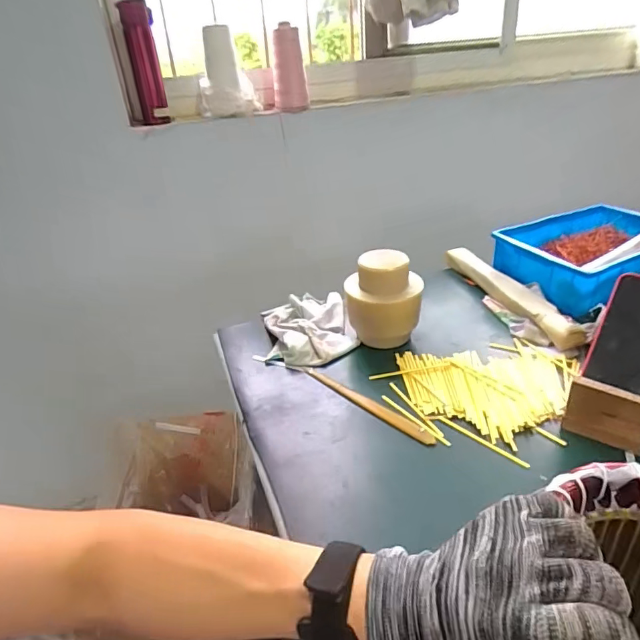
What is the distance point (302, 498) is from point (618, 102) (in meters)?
1.521

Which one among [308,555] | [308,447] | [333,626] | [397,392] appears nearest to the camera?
[333,626]

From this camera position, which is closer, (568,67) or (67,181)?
(568,67)

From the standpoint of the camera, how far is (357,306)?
2.107ft

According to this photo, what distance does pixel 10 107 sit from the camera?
144.7 cm

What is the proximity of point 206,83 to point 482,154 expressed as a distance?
3.038 ft

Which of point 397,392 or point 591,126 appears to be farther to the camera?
point 591,126

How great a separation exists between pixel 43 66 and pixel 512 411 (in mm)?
1474

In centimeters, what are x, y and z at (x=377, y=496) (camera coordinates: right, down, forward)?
(5.8, 17.6, 47.0)

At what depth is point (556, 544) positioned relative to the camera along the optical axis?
20.9 cm

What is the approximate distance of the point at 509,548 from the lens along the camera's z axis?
0.215m

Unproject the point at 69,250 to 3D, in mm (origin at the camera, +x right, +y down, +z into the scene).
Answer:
(-953, -266, 1792)

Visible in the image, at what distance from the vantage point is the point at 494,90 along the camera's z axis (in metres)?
1.279

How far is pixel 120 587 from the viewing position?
28.8 centimetres

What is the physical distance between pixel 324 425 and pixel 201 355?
118.2 centimetres

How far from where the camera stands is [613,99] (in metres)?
1.382

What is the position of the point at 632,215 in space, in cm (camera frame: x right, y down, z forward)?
(55.3, -18.5, 83.4)

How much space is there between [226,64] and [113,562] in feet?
3.031

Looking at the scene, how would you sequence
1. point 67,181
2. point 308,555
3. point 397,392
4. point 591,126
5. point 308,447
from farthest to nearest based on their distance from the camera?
1. point 67,181
2. point 591,126
3. point 397,392
4. point 308,447
5. point 308,555

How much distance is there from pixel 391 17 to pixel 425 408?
889mm

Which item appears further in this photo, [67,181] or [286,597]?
[67,181]

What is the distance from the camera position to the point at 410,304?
2.122ft

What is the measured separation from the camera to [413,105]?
123.7 cm
